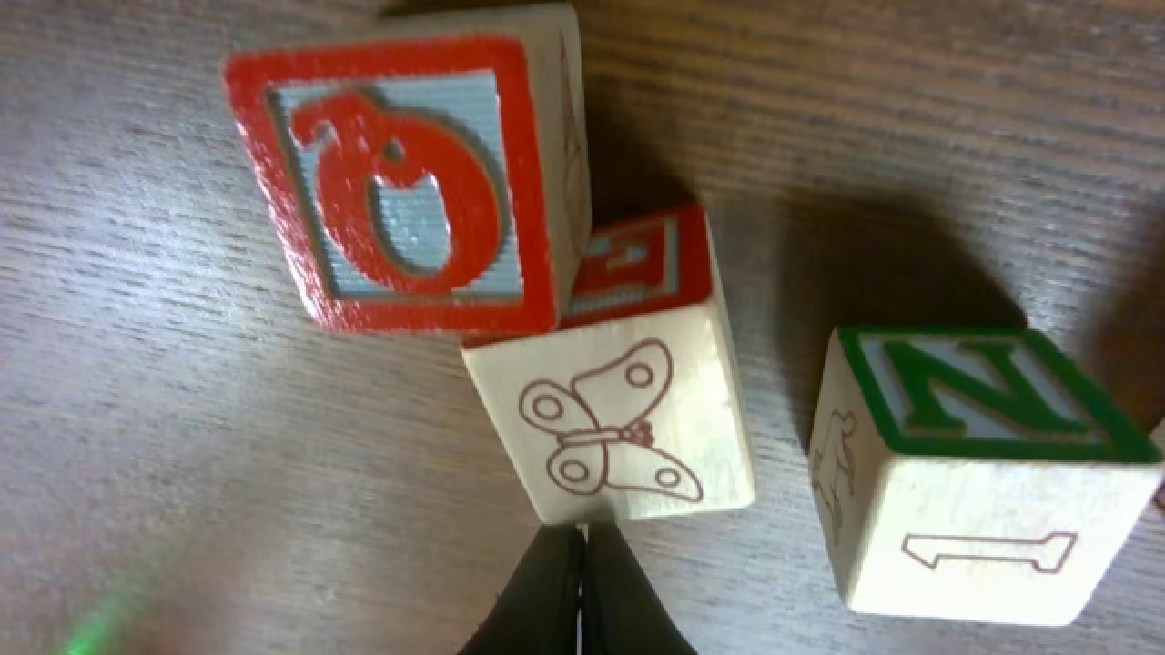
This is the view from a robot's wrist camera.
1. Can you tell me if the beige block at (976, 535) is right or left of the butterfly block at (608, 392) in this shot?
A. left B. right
B.
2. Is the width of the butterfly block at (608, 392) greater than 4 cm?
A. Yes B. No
B.
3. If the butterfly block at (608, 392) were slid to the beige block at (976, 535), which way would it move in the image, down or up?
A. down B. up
A.
